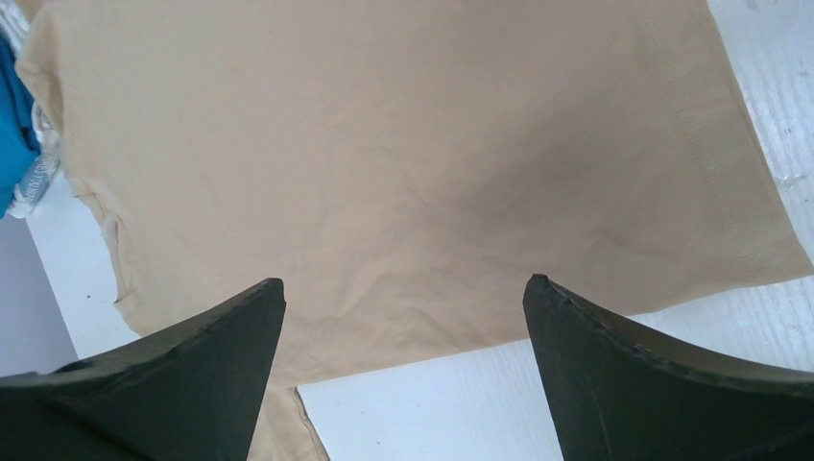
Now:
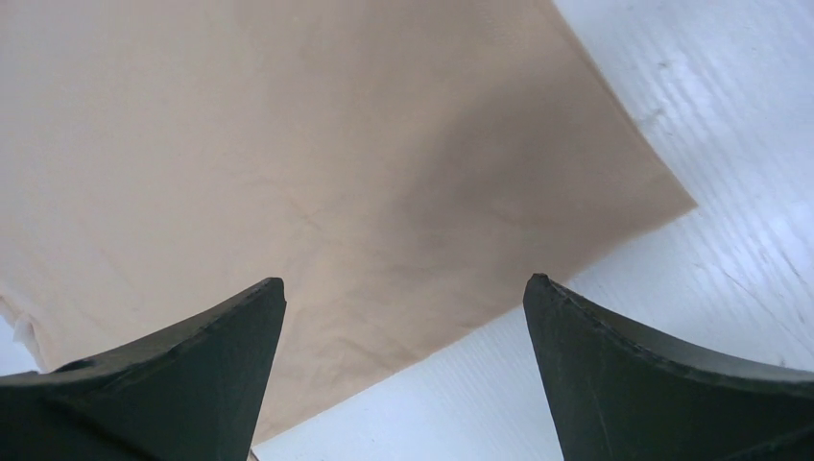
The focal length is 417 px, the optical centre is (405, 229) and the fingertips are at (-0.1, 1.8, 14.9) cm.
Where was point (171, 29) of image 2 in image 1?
out of view
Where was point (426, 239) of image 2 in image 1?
[524, 239]
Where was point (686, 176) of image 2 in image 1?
[811, 243]
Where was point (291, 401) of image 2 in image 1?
[351, 354]
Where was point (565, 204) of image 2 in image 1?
[678, 241]
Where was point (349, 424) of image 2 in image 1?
[402, 387]
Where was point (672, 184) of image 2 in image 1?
[795, 248]
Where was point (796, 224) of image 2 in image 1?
out of view
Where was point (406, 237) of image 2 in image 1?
[506, 233]
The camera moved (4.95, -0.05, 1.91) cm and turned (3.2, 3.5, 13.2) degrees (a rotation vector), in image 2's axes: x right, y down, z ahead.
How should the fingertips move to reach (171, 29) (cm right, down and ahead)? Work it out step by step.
Same point in image 1: out of view, so can't triangulate
Depth by eye ≈ 27.9 cm
Right of the camera ≈ -15.8 cm
Down from the camera ≈ -13.5 cm
Offset = (right, down, depth) - fingertips = (-15.8, -13.5, 27.9) - (-0.1, 1.8, 14.9) = (-15.7, -15.3, 13.0) cm
Between the fingers? no
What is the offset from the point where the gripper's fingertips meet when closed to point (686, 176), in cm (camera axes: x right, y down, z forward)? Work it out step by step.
Same point in image 1: (811, 243)
Lens distortion: small
Corrected for the turn = (811, 243) rotated by (-3.2, -3.5, -13.2) degrees = (759, 180)
Parallax in x = 759 - 686 = 73 px
Pixels from centre = 759 - 405 = 354 px
Depth = (focal length · move right - pixels from centre · move ahead) / parallax = (417 · 4.95 - 354 · 1.91) / 73 = (2064.15 - 676.14) / 73 = 1388.01 / 73 = 19.0 cm
Right of the camera ≈ 13.0 cm
Down from the camera ≈ -2.4 cm
Offset = (right, down, depth) - fingertips = (13.0, -2.4, 19.0) - (-0.1, 1.8, 14.9) = (13.1, -4.2, 4.1) cm
Between the fingers? no
